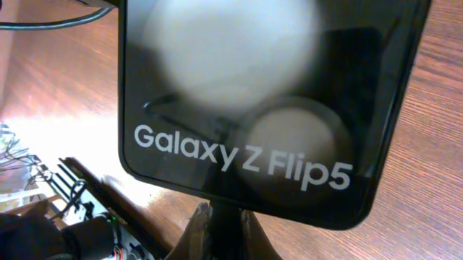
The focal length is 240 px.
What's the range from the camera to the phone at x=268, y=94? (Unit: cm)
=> 5.6 centimetres.
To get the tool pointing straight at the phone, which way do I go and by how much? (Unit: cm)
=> Right 0.9 centimetres / up 5.5 centimetres.
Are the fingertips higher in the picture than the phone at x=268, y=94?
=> No.
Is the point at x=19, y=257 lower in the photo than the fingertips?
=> Yes.
